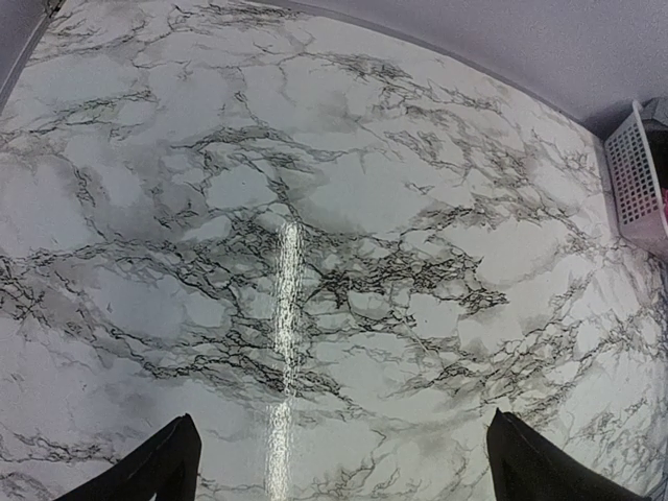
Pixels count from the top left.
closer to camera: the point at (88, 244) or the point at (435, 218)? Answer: The point at (88, 244)
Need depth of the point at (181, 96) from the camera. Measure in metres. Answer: ~0.279 m
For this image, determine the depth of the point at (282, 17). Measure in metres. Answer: ~0.334 m
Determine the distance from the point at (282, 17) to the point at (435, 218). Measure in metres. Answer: ~0.285 m
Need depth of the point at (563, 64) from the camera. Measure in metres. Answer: ~0.399 m
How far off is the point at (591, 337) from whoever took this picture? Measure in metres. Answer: ~0.392 m
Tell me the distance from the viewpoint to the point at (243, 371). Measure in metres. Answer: ~0.252 m
